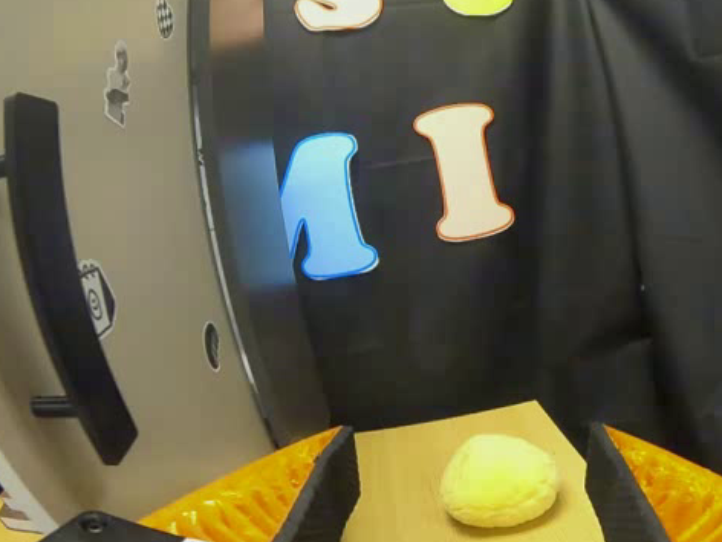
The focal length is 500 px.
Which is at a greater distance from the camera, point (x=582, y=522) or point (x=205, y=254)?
point (x=582, y=522)
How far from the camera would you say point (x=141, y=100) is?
304 mm
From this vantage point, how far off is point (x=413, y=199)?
963 mm
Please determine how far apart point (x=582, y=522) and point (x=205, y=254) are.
608 mm
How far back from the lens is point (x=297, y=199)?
924 mm
